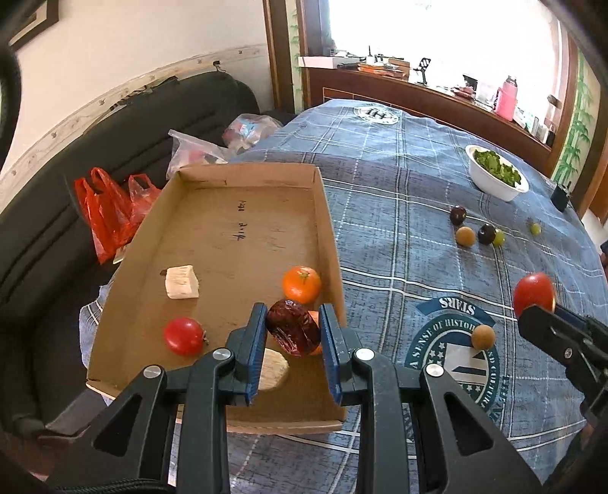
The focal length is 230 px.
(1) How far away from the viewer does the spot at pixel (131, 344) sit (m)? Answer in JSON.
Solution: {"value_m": 0.172}
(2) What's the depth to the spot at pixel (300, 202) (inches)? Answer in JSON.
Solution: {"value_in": 12.0}
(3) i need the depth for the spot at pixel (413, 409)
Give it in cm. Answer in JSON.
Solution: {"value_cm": 6.2}
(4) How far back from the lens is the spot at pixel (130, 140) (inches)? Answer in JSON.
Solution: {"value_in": 29.6}
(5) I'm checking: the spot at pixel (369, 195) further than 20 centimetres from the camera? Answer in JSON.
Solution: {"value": true}
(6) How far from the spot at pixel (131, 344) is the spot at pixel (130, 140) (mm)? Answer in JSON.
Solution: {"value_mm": 976}
